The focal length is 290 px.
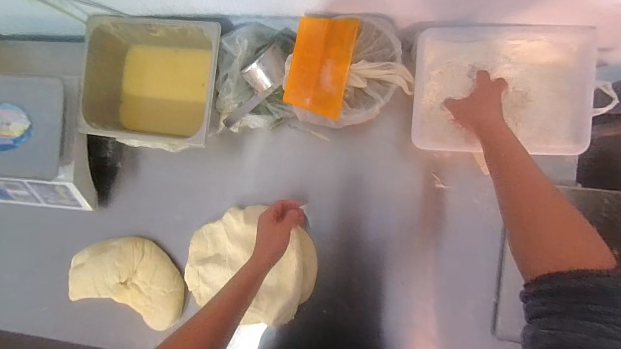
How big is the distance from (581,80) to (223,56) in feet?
2.332

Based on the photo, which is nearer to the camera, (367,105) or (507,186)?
(507,186)

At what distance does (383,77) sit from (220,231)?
0.503m

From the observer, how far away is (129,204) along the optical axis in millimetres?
801

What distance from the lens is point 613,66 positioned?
0.664 metres

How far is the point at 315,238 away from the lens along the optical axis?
118.0cm

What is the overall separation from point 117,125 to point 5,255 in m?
0.901

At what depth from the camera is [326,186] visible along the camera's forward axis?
118.0 cm

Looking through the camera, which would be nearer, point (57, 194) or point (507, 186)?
point (507, 186)

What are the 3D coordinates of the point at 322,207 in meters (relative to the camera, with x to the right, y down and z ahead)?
(0.048, 0.139, 1.192)

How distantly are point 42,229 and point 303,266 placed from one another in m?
1.243

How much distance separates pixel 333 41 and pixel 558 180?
57.5 cm

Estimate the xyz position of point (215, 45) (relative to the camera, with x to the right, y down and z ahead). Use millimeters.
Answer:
(-201, -274, 609)

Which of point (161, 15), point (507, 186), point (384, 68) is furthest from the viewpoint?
point (161, 15)

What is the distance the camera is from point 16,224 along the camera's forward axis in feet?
3.763

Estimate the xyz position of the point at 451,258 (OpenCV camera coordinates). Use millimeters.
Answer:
(349, 210, 711)

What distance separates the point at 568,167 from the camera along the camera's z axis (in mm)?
618

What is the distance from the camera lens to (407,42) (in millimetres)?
618

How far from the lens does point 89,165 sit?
0.724 meters

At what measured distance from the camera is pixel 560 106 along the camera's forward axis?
1.826 ft

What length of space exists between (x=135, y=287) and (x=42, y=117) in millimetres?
468

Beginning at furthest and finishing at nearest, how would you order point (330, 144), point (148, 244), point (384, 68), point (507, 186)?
point (330, 144) → point (148, 244) → point (384, 68) → point (507, 186)

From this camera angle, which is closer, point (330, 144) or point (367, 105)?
point (367, 105)
